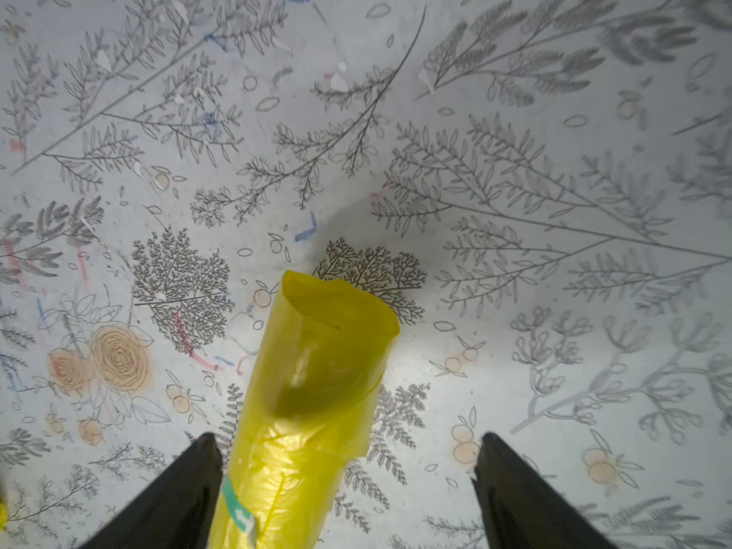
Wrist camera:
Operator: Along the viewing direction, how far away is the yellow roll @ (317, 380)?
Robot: approximately 101 mm
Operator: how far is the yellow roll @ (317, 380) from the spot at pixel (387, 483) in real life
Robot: approximately 95 mm
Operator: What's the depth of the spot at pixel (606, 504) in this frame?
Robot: approximately 148 mm
